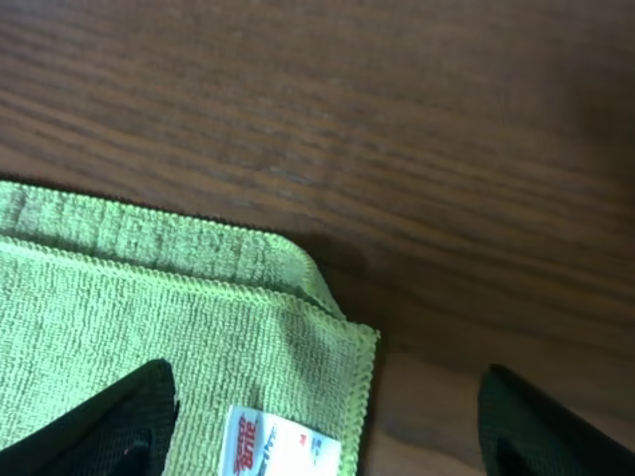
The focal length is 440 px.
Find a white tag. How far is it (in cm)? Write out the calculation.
Location: (276, 449)
Edges: (224, 443), (338, 457)
Apparent size = sqrt((338 - 224)^2 + (457 - 443)^2) = 115 px
Real size ≈ 3.7 cm
Depth = focal length * real size / apparent size = 440 * 3.7 / 115 = 14.2 cm
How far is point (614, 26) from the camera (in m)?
0.15
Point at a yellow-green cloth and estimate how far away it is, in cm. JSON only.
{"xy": [67, 286], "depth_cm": 15.0}
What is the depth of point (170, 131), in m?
0.16
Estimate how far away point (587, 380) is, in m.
0.13
